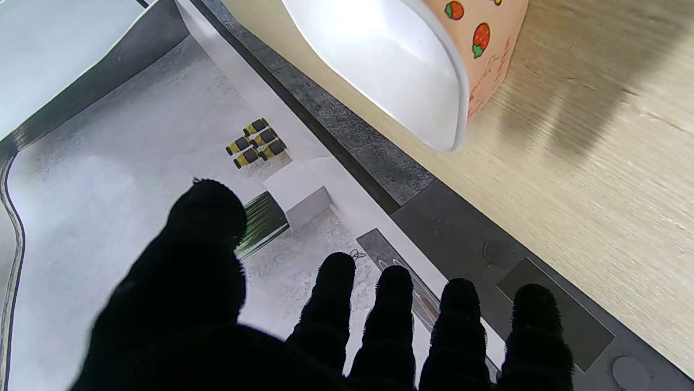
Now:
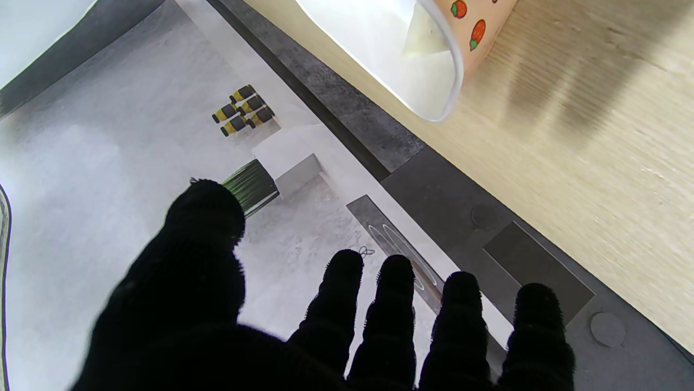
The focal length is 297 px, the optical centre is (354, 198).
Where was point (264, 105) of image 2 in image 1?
[277, 138]
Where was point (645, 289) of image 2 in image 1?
[669, 334]
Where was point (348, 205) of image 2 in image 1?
[358, 239]
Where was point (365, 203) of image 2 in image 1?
[375, 237]
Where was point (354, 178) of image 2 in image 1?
[364, 211]
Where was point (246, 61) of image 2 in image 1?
[260, 95]
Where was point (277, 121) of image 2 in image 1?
[289, 154]
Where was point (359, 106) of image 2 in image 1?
[368, 139]
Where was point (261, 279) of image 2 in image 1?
[269, 314]
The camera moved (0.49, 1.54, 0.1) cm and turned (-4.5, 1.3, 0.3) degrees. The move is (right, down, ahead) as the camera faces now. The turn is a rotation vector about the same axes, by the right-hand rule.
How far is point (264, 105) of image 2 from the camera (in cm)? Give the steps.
In image 1: (277, 138)
Lens distortion: small
With the camera's turn undone = (277, 138) rotated by (4.5, -1.3, -0.3) degrees = (268, 113)
Shift in y = 113 - 105 = 8 px, too small to triangulate
Depth ≈ 55.2 cm
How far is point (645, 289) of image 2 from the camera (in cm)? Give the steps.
In image 1: (669, 334)
Lens distortion: too large to triangulate
Depth ≈ 29.2 cm
